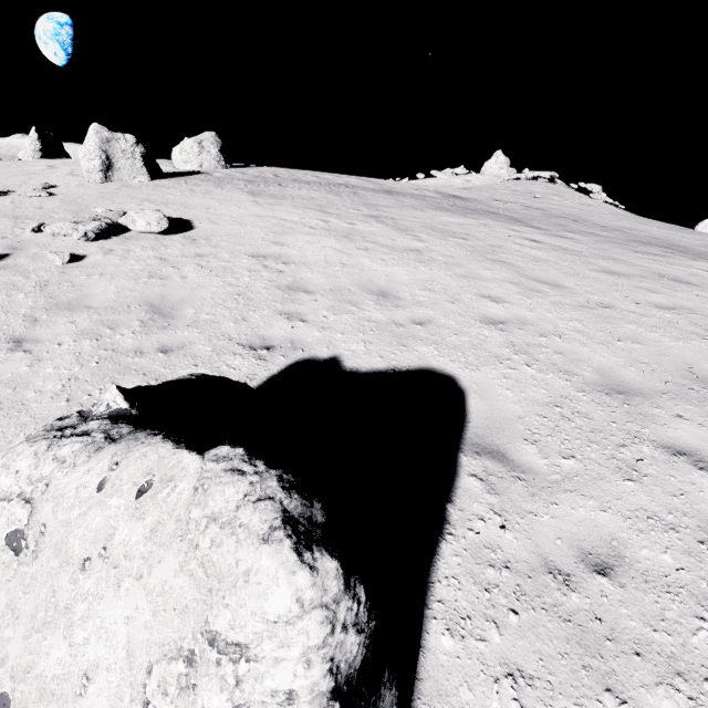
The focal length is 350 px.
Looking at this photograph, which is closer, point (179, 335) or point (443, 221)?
point (179, 335)

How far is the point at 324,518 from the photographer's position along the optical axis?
1366mm

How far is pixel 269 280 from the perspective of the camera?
303 inches

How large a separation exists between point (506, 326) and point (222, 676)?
630 centimetres

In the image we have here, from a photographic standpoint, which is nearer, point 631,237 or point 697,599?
point 697,599

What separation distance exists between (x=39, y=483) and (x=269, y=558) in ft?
4.70

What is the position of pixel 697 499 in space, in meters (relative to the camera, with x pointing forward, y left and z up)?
(3.54, -3.44, -1.46)

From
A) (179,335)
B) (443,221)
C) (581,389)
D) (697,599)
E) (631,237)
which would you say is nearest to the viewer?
(697,599)

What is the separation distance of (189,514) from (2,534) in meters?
1.13

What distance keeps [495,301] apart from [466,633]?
19.6 ft

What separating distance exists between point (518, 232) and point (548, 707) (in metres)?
13.1

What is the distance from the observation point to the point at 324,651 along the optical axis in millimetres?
1145

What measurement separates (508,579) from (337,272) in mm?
6696

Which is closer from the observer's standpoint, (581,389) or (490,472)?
(490,472)

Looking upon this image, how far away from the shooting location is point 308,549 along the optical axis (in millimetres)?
1215

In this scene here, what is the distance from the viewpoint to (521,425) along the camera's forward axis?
170 inches

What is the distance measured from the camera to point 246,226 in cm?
1114

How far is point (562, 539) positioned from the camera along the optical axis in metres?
3.19

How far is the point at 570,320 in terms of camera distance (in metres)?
6.71

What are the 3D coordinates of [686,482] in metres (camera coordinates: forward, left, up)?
(3.71, -3.48, -1.35)

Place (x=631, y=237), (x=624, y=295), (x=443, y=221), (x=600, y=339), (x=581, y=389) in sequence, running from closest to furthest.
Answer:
(x=581, y=389), (x=600, y=339), (x=624, y=295), (x=443, y=221), (x=631, y=237)

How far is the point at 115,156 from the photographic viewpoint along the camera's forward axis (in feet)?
52.9

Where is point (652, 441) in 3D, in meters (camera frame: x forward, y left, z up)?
(4.17, -3.51, -1.04)
